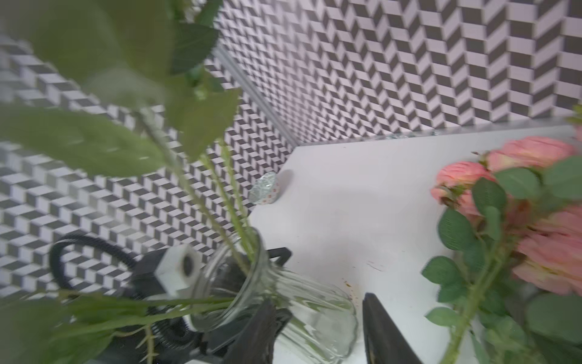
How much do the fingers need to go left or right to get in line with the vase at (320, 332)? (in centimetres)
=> right by 2.2
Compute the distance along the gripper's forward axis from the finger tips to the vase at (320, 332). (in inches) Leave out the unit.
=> 3.2
